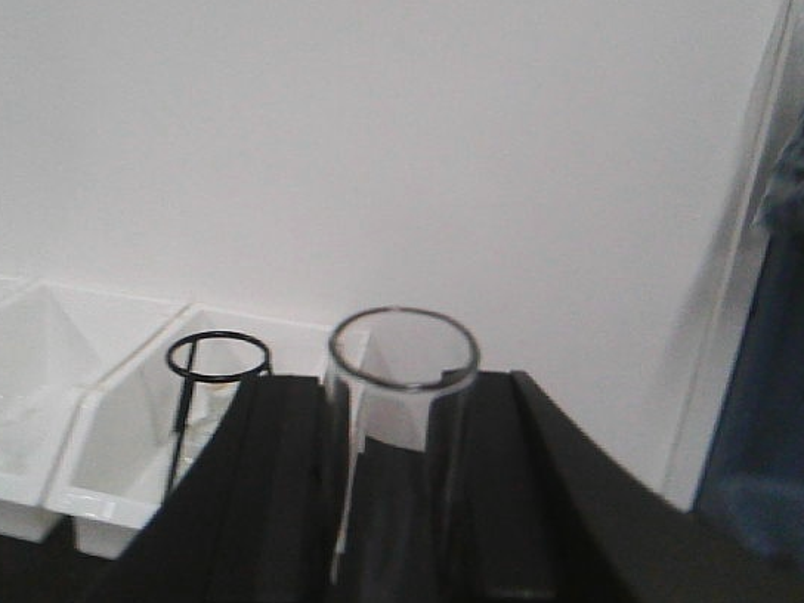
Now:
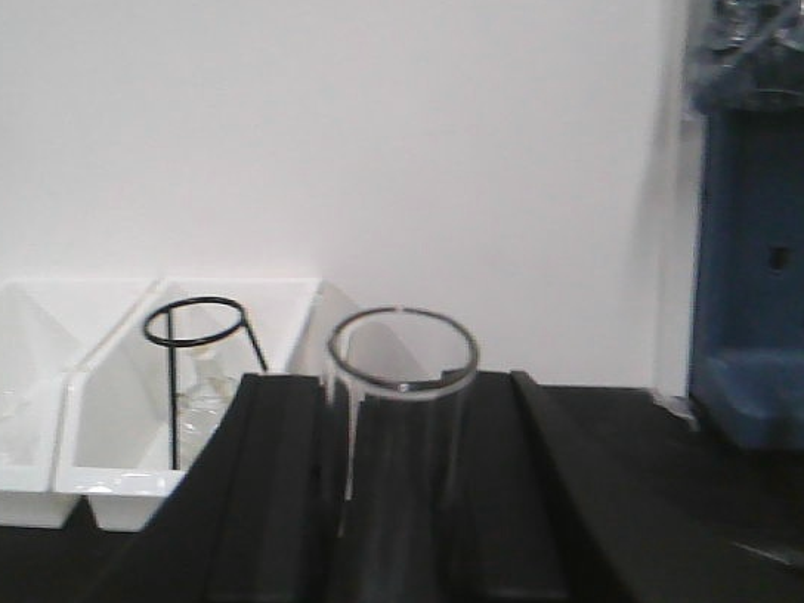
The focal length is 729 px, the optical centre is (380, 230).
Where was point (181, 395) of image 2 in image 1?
[188, 427]
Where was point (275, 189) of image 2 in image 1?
[319, 232]
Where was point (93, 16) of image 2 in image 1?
[170, 37]
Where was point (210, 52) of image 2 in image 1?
[278, 88]
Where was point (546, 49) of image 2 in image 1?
[614, 137]
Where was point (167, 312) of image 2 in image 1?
[193, 342]
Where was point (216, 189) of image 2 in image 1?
[260, 223]
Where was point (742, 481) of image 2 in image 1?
out of view
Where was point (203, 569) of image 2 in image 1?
on the gripper
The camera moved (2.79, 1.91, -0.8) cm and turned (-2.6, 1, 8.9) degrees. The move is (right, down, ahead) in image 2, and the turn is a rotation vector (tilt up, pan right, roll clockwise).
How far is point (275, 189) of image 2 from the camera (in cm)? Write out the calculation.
Same point in image 1: (319, 232)
Lens distortion: small
Without the rotation = (319, 232) rotated by (2.6, -1, -8.9) degrees = (305, 209)
Parallax in x = 305 - 275 = 30 px
Pixels from centre = 305 - 380 = -75 px
Depth = (focal length × move right - pixels from centre × move ahead) / parallax = (729 × 2.79 - (-75) × (-0.8)) / 30 = (2033.91 - 60) / 30 = 1973.91 / 30 = 65.8 cm
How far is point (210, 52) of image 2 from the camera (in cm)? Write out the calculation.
Same point in image 1: (278, 88)
Lens distortion: small
Without the rotation = (278, 88) rotated by (2.6, -1, -8.9) degrees = (240, 72)
Parallax in x = 240 - 210 = 30 px
Pixels from centre = 240 - 380 = -140 px
Depth = (focal length × move right - pixels from centre × move ahead) / parallax = (729 × 2.79 - (-140) × (-0.8)) / 30 = (2033.91 - 112) / 30 = 1921.91 / 30 = 64.1 cm
